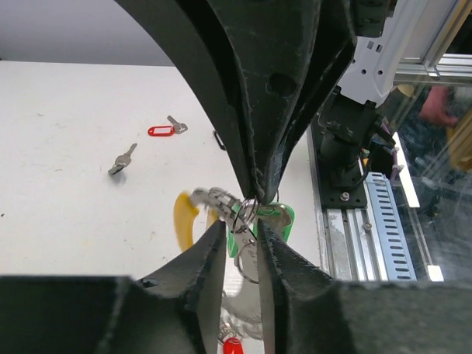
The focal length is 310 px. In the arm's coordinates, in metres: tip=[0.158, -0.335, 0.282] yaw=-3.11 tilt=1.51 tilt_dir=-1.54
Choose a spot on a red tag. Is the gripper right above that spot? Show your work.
Red tag: pixel (232, 345)
Spot straight below the gripper: (242, 226)
Error right in the image ≈ -0.011 m
Error up in the image ≈ -0.013 m
Image right, in the arm's axes = (cos(yaw), sin(yaw)) = (cos(-3.11), sin(-3.11)) = (-1.000, -0.032)
Image up, in the arm's axes = (-sin(yaw), cos(yaw)) = (0.032, -1.000)
Move = error right · image right + error up · image up = -0.011 · (-1.000, -0.032) + (-0.013) · (0.032, -1.000) = (0.011, 0.013) m
Target = tip + move = (0.158, -0.335) + (0.011, 0.013) = (0.169, -0.322) m
Distance to move = √(0.011² + 0.013²) = 0.017 m
Lined up (within 0.02 m)? 0.017 < 0.02, so yes
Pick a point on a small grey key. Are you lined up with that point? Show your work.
Small grey key: pixel (178, 127)
Spot straight below the gripper: (242, 226)
Error right in the image ≈ -0.118 m
Error up in the image ≈ 0.342 m
Image right, in the arm's axes = (cos(yaw), sin(yaw)) = (cos(-3.11), sin(-3.11)) = (-1.000, -0.032)
Image up, in the arm's axes = (-sin(yaw), cos(yaw)) = (0.032, -1.000)
Move = error right · image right + error up · image up = -0.118 · (-1.000, -0.032) + 0.342 · (0.032, -1.000) = (0.129, -0.338) m
Target = tip + move = (0.158, -0.335) + (0.129, -0.338) = (0.287, -0.673) m
Distance to move = √(0.129² + (-0.338)²) = 0.362 m
Lined up (within 0.02 m)? 0.362 ≥ 0.02, so no
